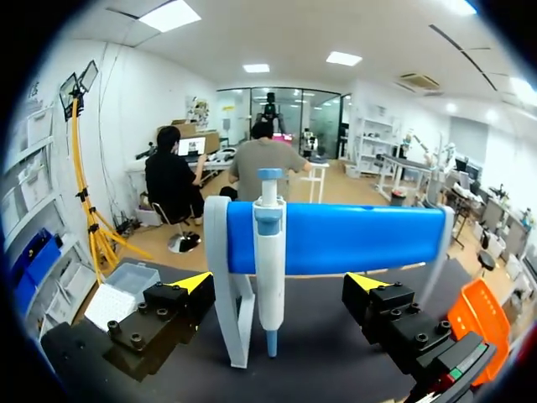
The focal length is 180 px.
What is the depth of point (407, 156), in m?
3.926
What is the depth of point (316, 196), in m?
2.817
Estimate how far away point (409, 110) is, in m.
3.268
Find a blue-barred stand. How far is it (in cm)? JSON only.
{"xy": [352, 236], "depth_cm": 15.7}
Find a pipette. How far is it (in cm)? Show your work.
Location: (268, 278)
Endpoints: (255, 262), (284, 262)
Size in pixels = 284 - 255 = 29 px
Actual size ≈ 2.2 cm
Depth = focal length × actual size / size in pixels = 180 × 2.2 / 29 = 13.7 cm
